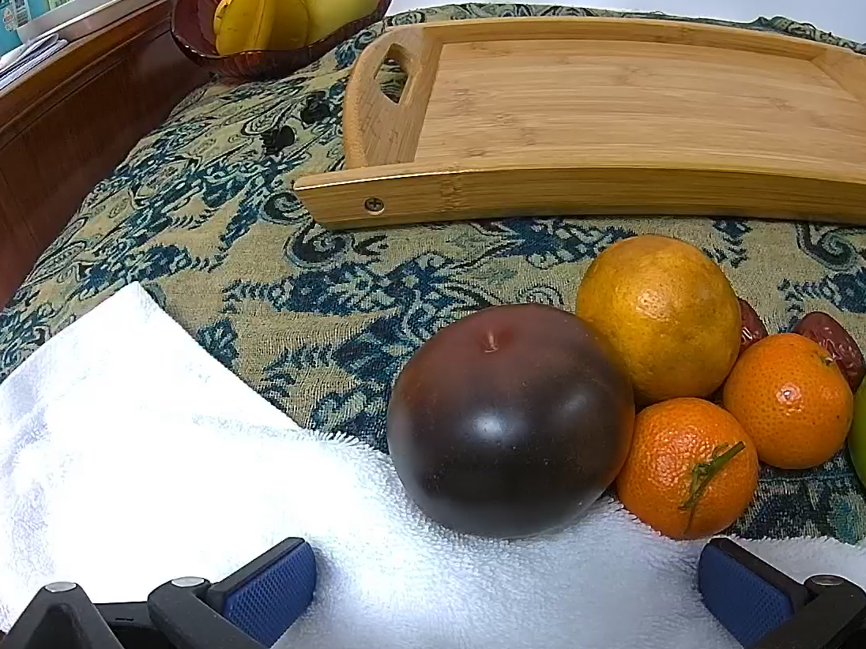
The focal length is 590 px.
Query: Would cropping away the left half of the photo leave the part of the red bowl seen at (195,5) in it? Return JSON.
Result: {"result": "no"}
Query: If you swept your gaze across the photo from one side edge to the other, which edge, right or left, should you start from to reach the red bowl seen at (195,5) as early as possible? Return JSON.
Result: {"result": "left"}
